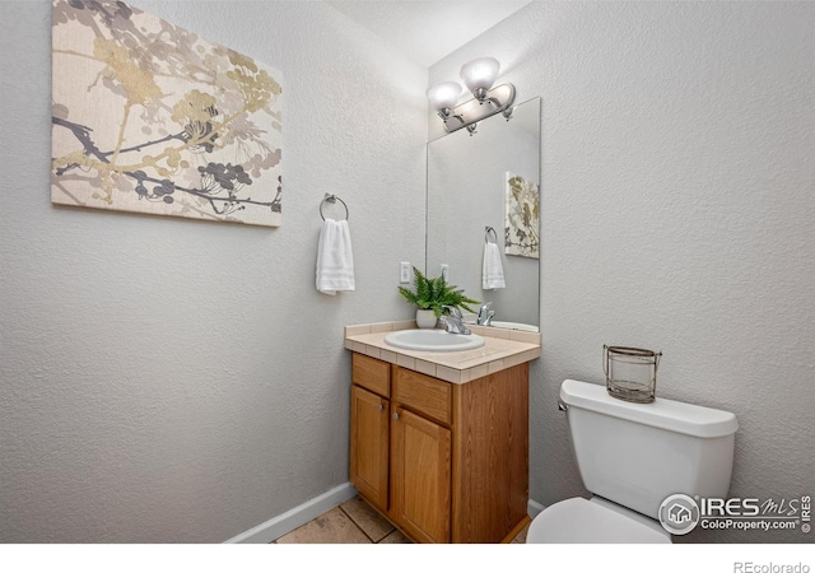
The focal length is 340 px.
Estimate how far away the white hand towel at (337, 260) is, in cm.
150.5
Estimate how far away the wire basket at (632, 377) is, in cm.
113.1
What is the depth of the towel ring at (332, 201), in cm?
155.9
